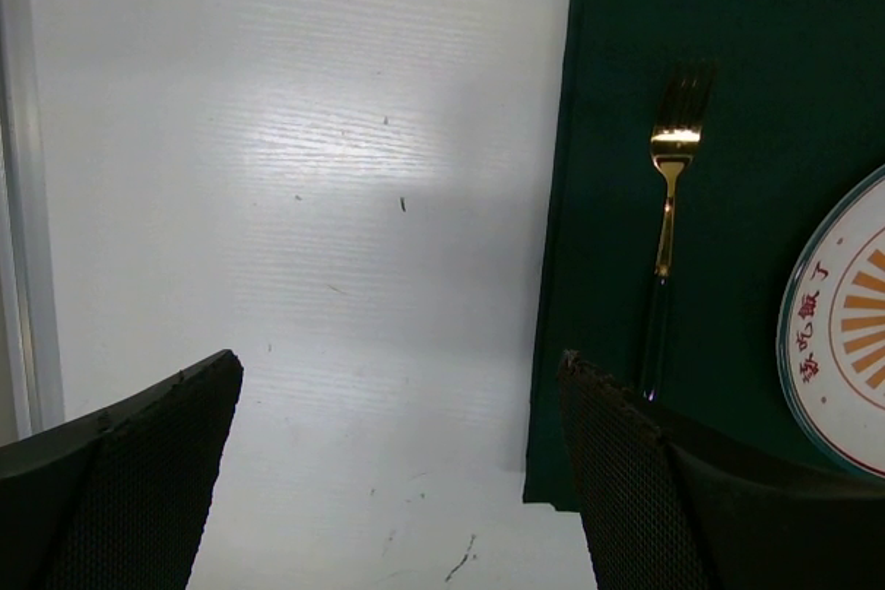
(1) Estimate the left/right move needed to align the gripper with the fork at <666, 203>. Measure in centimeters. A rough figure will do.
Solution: 14 cm right
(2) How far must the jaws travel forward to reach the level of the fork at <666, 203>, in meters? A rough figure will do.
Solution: around 0.15 m
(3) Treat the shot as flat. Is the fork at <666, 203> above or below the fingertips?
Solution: above
